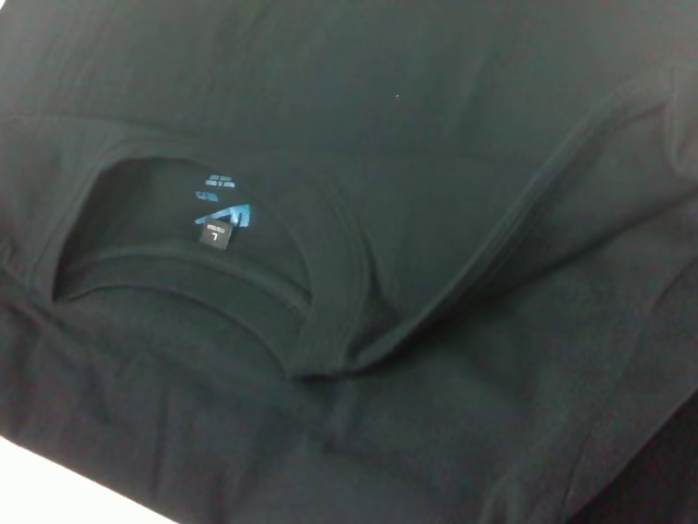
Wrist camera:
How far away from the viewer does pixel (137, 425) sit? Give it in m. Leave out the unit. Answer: 0.310
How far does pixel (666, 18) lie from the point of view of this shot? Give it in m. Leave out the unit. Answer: 0.279
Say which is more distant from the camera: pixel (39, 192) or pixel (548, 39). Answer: pixel (39, 192)
